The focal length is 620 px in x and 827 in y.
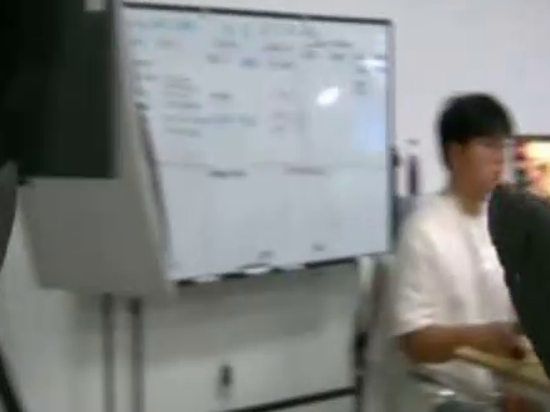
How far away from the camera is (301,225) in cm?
315.0

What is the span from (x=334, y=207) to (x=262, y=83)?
25.44 inches

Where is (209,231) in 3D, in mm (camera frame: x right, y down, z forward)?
(-314, 89, 2878)

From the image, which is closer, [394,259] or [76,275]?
[76,275]

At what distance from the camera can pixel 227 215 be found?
292.4 cm

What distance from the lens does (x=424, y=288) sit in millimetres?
2121

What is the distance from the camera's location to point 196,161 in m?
2.817

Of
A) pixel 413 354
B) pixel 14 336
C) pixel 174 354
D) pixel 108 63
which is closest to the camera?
pixel 108 63

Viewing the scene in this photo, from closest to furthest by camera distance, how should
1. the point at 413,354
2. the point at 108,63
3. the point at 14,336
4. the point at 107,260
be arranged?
the point at 108,63 < the point at 107,260 < the point at 413,354 < the point at 14,336

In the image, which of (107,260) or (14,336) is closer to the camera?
(107,260)

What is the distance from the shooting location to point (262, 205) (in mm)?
3022

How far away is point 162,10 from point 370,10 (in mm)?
1206

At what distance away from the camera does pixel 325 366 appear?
3.514 m

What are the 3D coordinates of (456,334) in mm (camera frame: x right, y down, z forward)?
(567, 306, 2020)

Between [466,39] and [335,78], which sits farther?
[466,39]

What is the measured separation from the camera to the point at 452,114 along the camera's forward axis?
224.8 centimetres

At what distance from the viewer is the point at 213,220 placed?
288.3cm

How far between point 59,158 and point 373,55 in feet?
9.458

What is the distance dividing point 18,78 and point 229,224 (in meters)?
2.336

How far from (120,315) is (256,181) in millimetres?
814

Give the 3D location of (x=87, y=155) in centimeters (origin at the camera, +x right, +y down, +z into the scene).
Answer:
(-17.8, -3.7, 56.4)

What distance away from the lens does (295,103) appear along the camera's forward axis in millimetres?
3071

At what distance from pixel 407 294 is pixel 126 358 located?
1.395m
